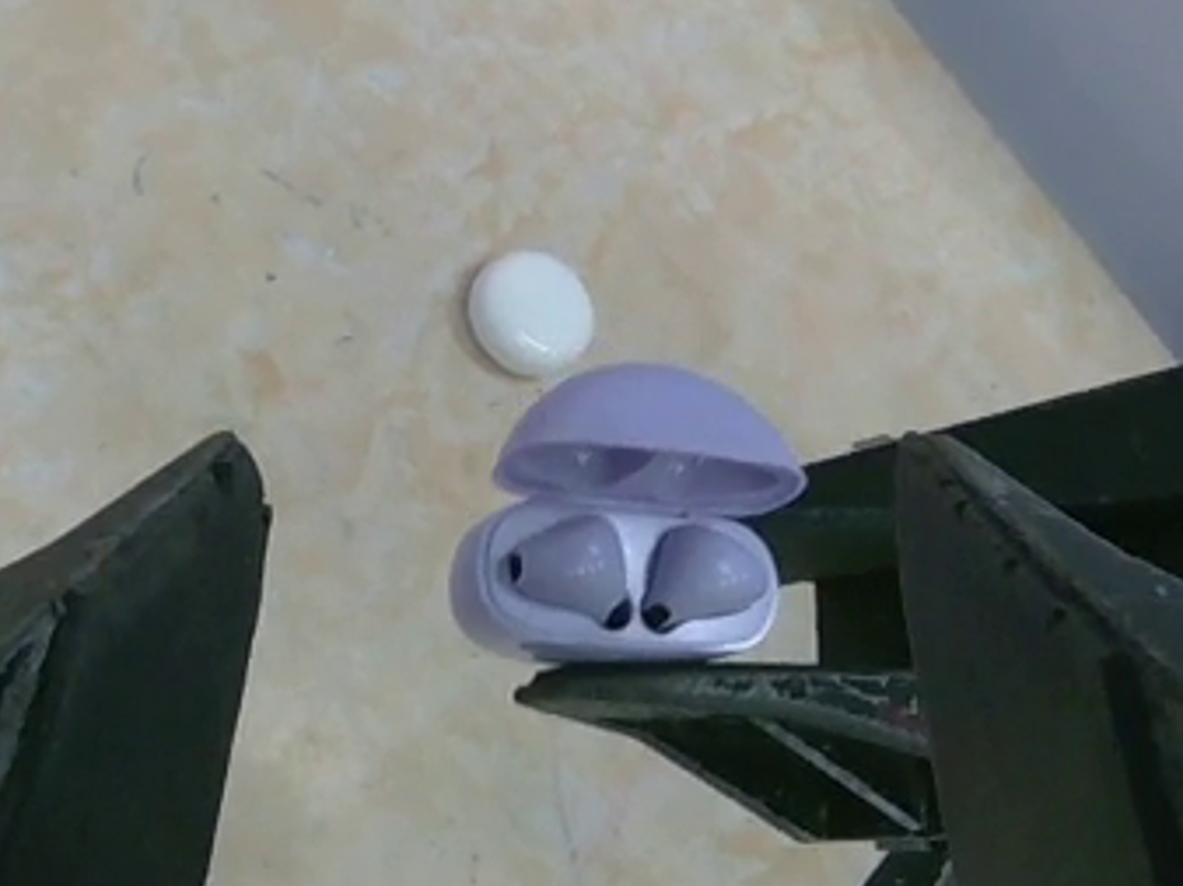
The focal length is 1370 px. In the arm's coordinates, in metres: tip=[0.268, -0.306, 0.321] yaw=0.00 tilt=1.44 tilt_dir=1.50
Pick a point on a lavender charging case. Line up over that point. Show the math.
Lavender charging case: pixel (652, 450)
Where the gripper would land: (116, 873)
Offset right in the picture ~ 0.025 m
Offset up in the picture ~ 0.021 m
Picture right, in the arm's axes = (cos(yaw), sin(yaw)) = (cos(0.00), sin(0.00)) = (1.000, 0.000)
Picture up, in the arm's axes = (-sin(yaw), cos(yaw)) = (0.000, 1.000)
Move = offset right * picture right + offset up * picture up = 0.025 * (1.000, 0.000) + 0.021 * (0.000, 1.000) = (0.025, 0.021) m
Target = tip + move = (0.268, -0.306) + (0.025, 0.021) = (0.293, -0.285) m
Length of the move = sqrt(0.025**2 + 0.021**2) = 0.033 m
Lined up already (within 0.02 m)? 0.033 >= 0.02, so no
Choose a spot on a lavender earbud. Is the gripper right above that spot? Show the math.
Lavender earbud: pixel (568, 565)
Where the gripper would land: (116, 873)
Offset right in the picture ~ 0.019 m
Offset up in the picture ~ 0.007 m
Picture right, in the arm's axes = (cos(yaw), sin(yaw)) = (cos(0.00), sin(0.00)) = (1.000, 0.000)
Picture up, in the arm's axes = (-sin(yaw), cos(yaw)) = (0.000, 1.000)
Move = offset right * picture right + offset up * picture up = 0.019 * (1.000, 0.000) + 0.007 * (0.000, 1.000) = (0.019, 0.007) m
Target = tip + move = (0.268, -0.306) + (0.019, 0.007) = (0.287, -0.299) m
Length of the move = sqrt(0.019**2 + 0.007**2) = 0.02025 m
Lined up (within 0.02 m)? 0.02025 >= 0.02, so no
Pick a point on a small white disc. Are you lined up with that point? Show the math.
Small white disc: pixel (530, 295)
Where the gripper would land: (116, 873)
Offset right in the picture ~ 0.113 m
Offset up in the picture ~ 0.209 m
Picture right, in the arm's axes = (cos(yaw), sin(yaw)) = (cos(0.00), sin(0.00)) = (1.000, 0.000)
Picture up, in the arm's axes = (-sin(yaw), cos(yaw)) = (0.000, 1.000)
Move = offset right * picture right + offset up * picture up = 0.113 * (1.000, 0.000) + 0.209 * (0.000, 1.000) = (0.113, 0.209) m
Target = tip + move = (0.268, -0.306) + (0.113, 0.209) = (0.381, -0.097) m
Length of the move = sqrt(0.113**2 + 0.209**2) = 0.238 m
Lined up (within 0.02 m)? 0.238 >= 0.02, so no
